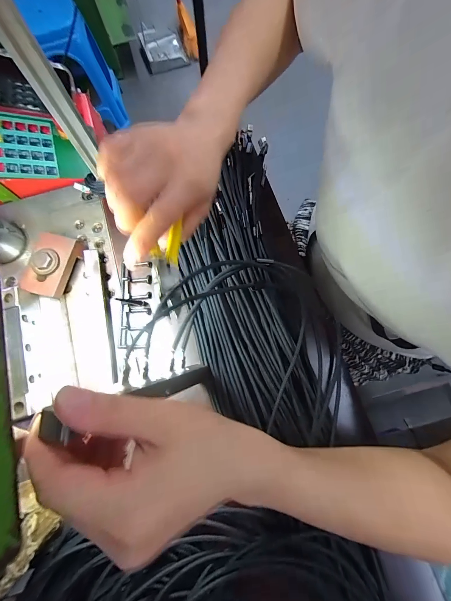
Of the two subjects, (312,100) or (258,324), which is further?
(312,100)

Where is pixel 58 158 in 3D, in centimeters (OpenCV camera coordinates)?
(-27.5, -23.3, 42.1)

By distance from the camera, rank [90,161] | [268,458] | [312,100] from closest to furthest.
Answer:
1. [268,458]
2. [90,161]
3. [312,100]

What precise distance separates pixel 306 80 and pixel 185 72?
1.648m

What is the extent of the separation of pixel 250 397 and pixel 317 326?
0.420ft

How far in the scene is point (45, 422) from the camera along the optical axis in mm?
128

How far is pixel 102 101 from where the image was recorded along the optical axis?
1.236 m

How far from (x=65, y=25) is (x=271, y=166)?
53.95 inches

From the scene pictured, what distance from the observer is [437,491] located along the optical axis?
0.627 feet

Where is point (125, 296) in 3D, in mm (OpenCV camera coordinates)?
(-121, -5, 307)

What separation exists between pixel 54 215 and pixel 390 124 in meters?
0.390

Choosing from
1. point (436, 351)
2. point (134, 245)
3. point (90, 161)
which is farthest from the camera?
point (90, 161)

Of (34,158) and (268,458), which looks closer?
(268,458)

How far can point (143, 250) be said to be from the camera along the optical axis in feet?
0.640

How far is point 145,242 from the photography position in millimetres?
194

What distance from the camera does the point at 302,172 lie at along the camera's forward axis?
1.550ft

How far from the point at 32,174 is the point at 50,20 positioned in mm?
1274

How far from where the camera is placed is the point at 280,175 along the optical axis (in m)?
0.476

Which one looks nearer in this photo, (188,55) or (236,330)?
(236,330)

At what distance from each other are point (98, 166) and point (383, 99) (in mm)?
208

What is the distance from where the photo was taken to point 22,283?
29.7cm

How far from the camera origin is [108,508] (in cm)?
10.8

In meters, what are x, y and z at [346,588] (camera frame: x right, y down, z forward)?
(0.097, 0.231, 0.205)
